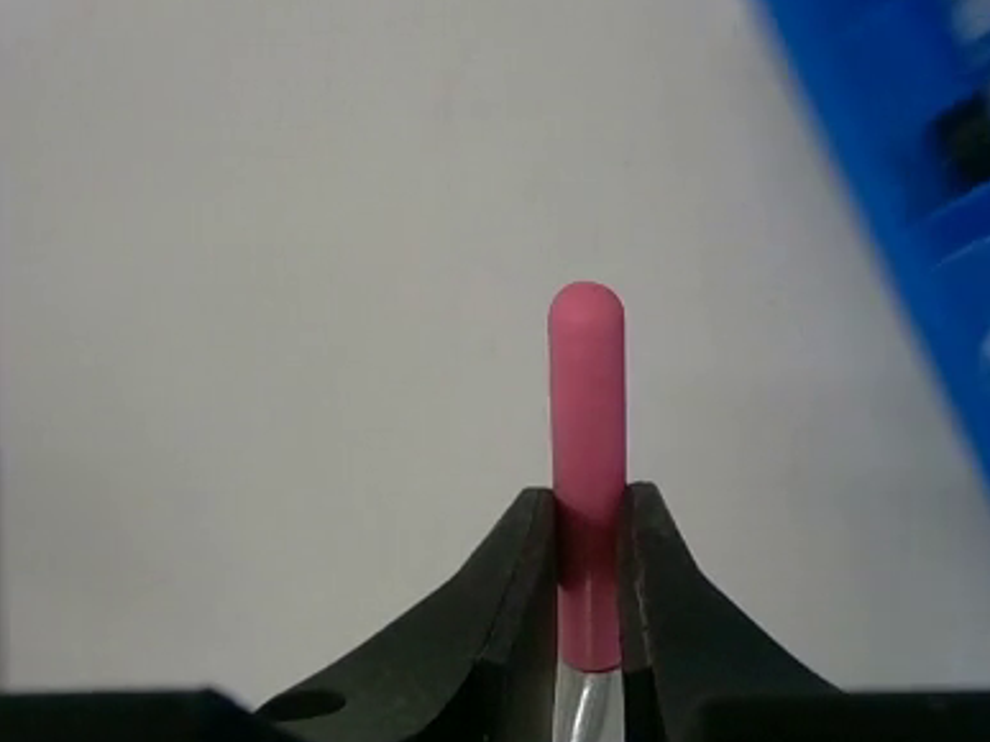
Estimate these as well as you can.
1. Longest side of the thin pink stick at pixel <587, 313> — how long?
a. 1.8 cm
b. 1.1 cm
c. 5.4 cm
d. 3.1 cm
c
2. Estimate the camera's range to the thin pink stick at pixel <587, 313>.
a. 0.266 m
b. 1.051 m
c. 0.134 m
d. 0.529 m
c
